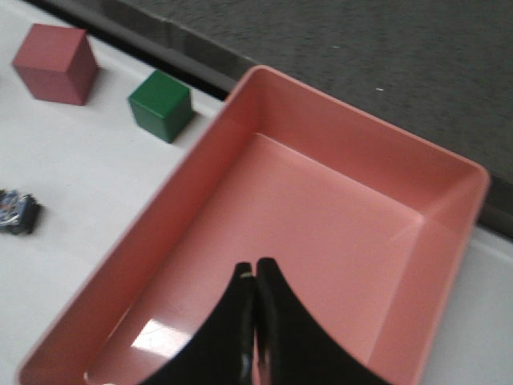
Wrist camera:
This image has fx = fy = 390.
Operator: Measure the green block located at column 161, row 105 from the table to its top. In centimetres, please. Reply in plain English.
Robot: As it sits, the green block located at column 161, row 105 is 5.1 centimetres tall.
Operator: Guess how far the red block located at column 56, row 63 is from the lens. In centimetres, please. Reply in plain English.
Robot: Along the camera's viewing axis, the red block located at column 56, row 63 is 42.2 centimetres out.
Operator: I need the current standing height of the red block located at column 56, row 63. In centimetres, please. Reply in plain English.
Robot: The red block located at column 56, row 63 rises 6.1 centimetres from the table.
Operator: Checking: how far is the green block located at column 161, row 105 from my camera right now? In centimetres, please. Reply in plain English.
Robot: The distance from the camera to the green block located at column 161, row 105 is 42.1 centimetres.
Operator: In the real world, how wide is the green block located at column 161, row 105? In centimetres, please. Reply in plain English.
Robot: In reality, the green block located at column 161, row 105 is 6.5 centimetres wide.
